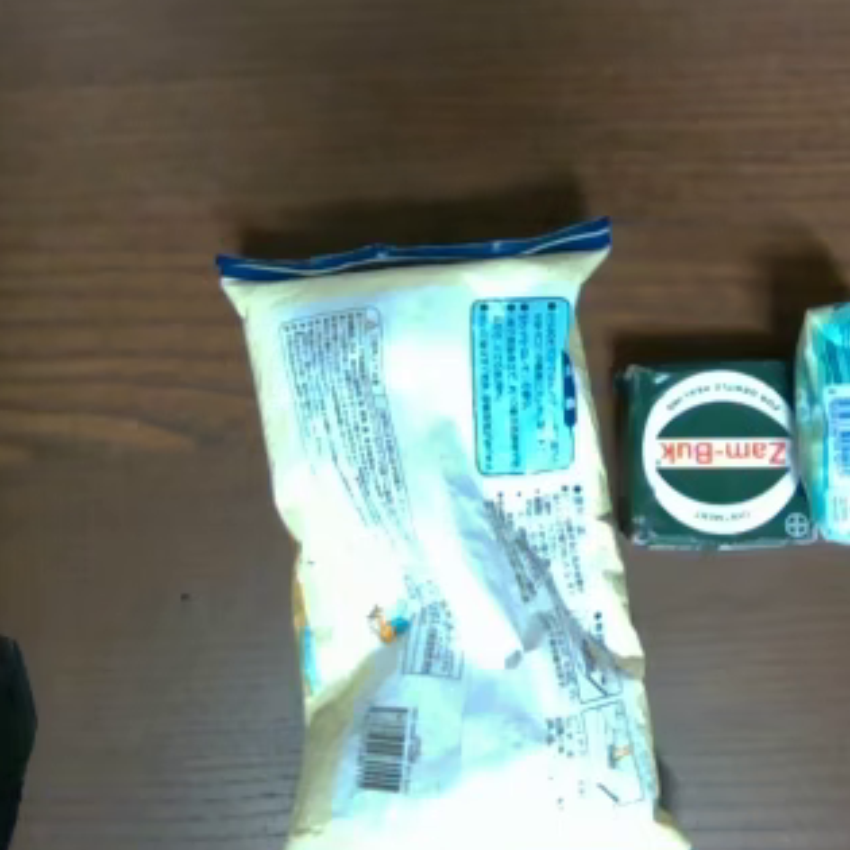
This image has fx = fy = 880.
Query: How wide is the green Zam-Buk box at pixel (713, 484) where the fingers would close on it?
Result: approx. 5.4cm
